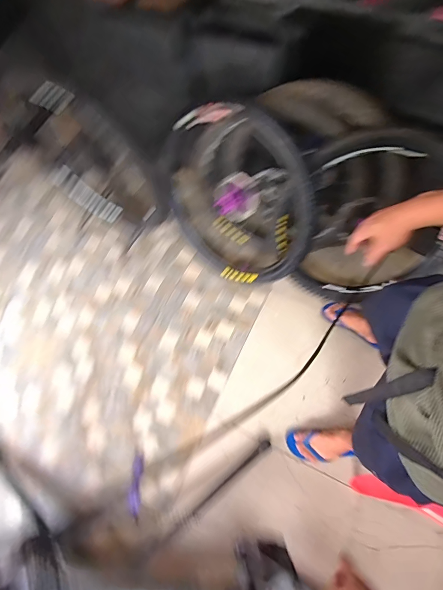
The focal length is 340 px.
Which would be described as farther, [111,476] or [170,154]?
[170,154]

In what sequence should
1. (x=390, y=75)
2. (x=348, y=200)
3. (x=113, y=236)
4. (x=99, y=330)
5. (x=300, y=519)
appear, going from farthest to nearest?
(x=113, y=236) > (x=99, y=330) > (x=348, y=200) > (x=300, y=519) > (x=390, y=75)

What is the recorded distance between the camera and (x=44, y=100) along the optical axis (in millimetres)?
1073

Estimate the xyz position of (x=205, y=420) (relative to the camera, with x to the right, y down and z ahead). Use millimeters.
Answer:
(-64, 486, 1318)

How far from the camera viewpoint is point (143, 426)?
1314 millimetres

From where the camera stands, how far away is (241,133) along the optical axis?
4.128ft

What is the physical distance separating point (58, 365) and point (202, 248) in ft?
2.641

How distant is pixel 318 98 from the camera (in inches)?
42.71

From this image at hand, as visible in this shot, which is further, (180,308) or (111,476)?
(180,308)

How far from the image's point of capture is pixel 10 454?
1271 mm

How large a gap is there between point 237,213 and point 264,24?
2.048 feet

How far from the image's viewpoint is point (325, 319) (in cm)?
139.9

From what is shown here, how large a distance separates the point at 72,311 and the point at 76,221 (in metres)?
0.519

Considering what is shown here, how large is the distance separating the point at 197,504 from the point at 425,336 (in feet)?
3.443

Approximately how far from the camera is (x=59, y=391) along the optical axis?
4.555ft

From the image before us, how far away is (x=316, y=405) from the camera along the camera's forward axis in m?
1.318

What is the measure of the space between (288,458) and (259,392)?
0.265 meters

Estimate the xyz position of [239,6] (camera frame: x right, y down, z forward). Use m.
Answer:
(0.059, -0.933, 1.098)

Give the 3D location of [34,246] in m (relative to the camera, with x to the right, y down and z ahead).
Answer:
(-1.012, -0.264, 1.843)

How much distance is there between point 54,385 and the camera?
140.1 cm

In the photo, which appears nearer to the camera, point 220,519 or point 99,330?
point 220,519

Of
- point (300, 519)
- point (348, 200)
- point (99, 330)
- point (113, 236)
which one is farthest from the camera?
point (113, 236)

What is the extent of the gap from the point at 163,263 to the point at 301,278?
0.639 m
